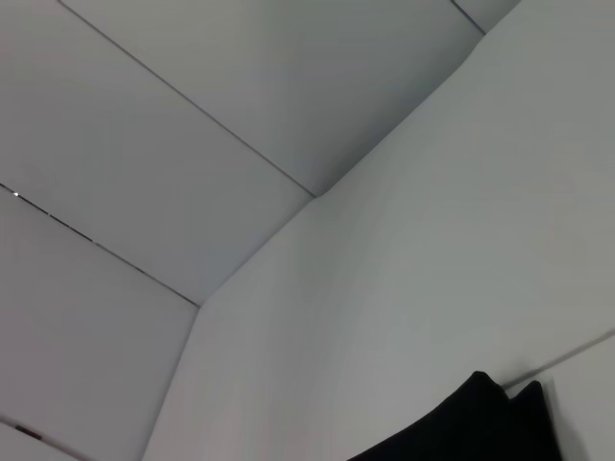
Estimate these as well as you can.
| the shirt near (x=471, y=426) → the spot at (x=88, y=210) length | 856 mm |
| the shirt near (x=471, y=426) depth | 408 mm |
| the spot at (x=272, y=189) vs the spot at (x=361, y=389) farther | the spot at (x=272, y=189) |
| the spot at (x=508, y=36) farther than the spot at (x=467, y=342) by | 297 mm |
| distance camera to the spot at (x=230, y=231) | 1086 mm |
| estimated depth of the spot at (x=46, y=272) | 1030 mm |
